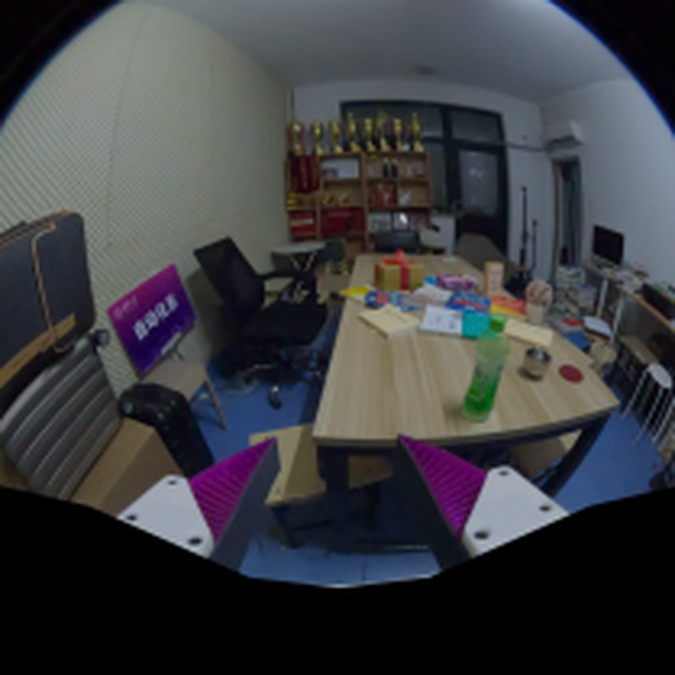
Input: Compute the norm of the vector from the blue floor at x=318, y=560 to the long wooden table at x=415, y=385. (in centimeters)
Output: around 77.8 cm
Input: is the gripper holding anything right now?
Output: no, it's empty
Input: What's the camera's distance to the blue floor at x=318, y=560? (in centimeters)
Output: around 79.6 cm
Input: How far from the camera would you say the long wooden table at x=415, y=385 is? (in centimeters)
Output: around 63.5 cm
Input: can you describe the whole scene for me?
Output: it's a cluttered office or meeting room with a blue floor and a big wooden table covered in papers, a gift box and other odds and ends. there's a black office chair and a purple sign on the left, and shelves with trophies at the back. a desk with a monitor sits along the right side.
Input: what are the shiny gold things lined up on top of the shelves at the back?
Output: they're a row of trophies.
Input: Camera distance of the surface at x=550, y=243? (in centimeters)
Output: around 313.0 cm
